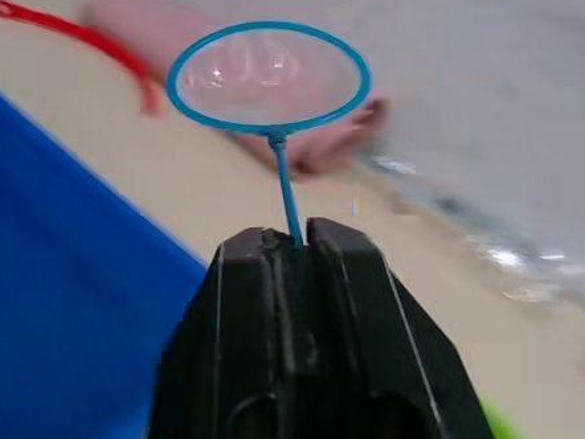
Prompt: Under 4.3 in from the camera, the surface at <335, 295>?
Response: yes

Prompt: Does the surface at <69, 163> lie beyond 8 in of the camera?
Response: yes

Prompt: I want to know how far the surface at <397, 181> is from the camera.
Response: 26.1 in

